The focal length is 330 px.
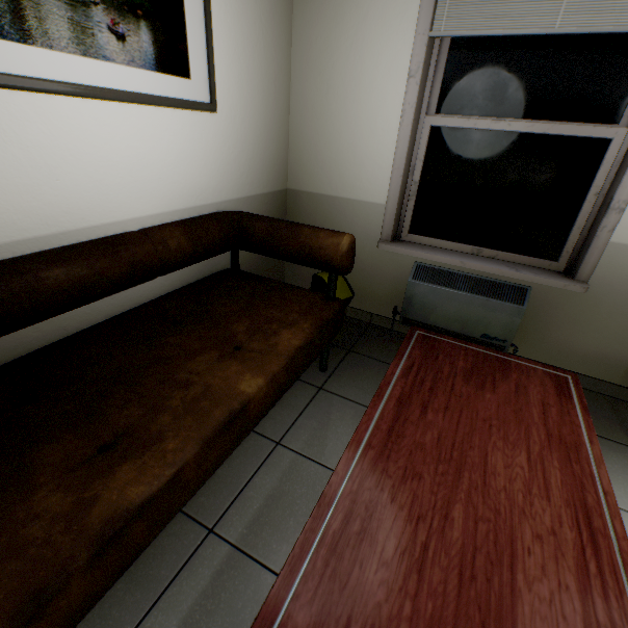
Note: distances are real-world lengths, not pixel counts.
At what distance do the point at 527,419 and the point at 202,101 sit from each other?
7.14ft

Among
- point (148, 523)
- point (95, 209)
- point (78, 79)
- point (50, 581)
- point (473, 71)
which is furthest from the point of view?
point (473, 71)

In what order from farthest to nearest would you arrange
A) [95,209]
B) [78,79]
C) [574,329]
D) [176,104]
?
[574,329] → [176,104] → [95,209] → [78,79]

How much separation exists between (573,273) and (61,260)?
2.76 m

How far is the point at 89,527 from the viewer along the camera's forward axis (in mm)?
823

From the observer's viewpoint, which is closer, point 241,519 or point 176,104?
point 241,519

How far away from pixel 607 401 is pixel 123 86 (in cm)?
330

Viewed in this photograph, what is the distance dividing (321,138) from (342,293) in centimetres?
118

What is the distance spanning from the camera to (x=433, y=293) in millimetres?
2445

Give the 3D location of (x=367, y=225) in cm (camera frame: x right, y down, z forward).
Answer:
(42, -70, 260)

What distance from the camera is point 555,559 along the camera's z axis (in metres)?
0.85

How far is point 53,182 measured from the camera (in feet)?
4.30

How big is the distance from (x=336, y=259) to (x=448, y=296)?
104cm

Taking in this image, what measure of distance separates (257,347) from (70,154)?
1.08 meters

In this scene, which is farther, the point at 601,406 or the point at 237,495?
the point at 601,406

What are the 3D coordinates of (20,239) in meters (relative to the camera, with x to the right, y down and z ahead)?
(-1.11, -0.28, 1.27)

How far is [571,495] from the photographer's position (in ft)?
3.32

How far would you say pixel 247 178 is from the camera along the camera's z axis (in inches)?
91.2

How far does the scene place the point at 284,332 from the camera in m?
1.67

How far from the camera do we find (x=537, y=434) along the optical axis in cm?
122

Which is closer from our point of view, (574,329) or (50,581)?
(50,581)

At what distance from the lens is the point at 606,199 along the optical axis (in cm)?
192

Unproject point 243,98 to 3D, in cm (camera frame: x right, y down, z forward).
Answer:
(-43, -134, 207)
